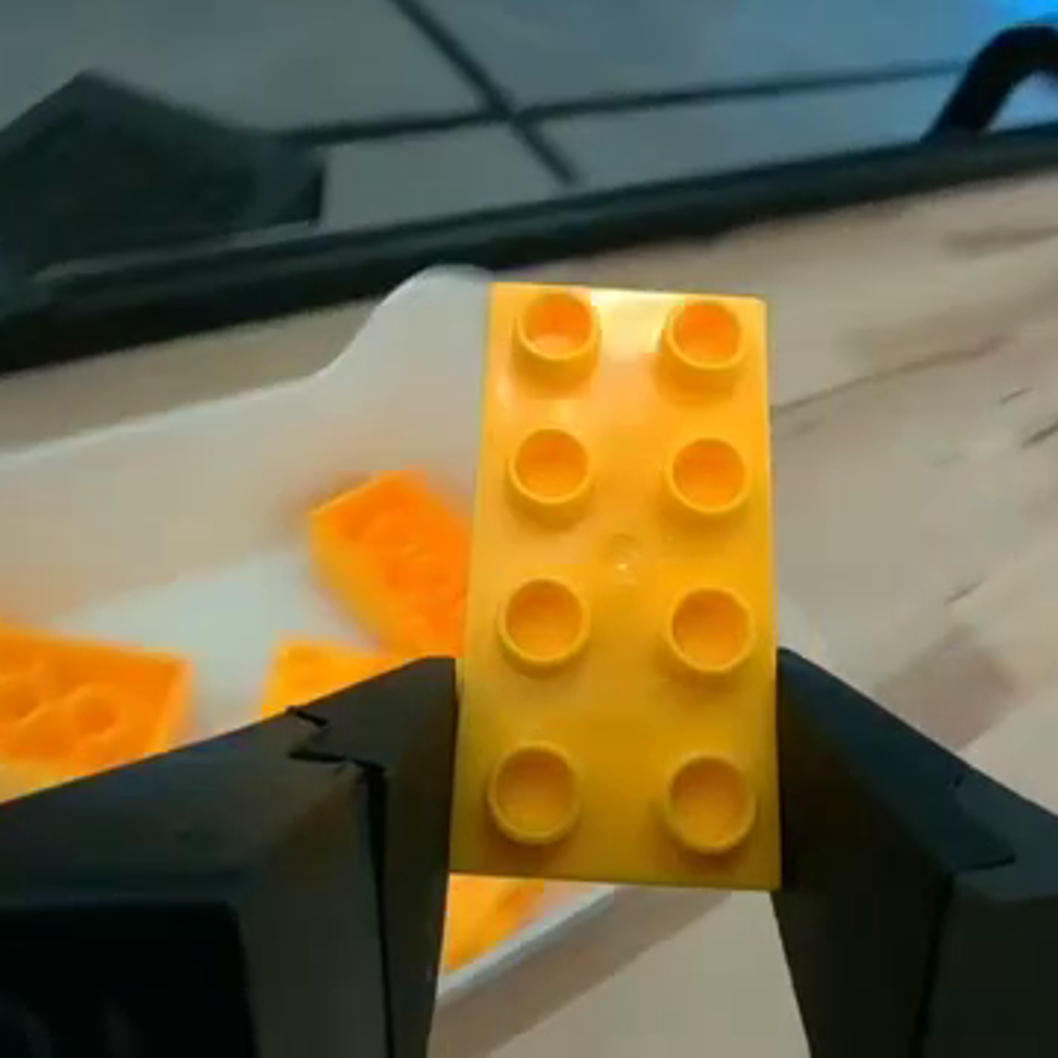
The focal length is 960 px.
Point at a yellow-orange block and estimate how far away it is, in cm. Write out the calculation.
Pixel: (627, 636)
Opposite edges: (614, 880), (643, 293)
Span in the image = √((643 - 614)² + (880 - 293)²) = 588 px
Actual span ≈ 6.2 cm
Distance = focal length · actual span / span in the image = 960 · 6.2 / 588 = 10.1 cm
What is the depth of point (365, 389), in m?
0.24
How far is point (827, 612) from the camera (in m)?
0.30
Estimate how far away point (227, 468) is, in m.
0.23
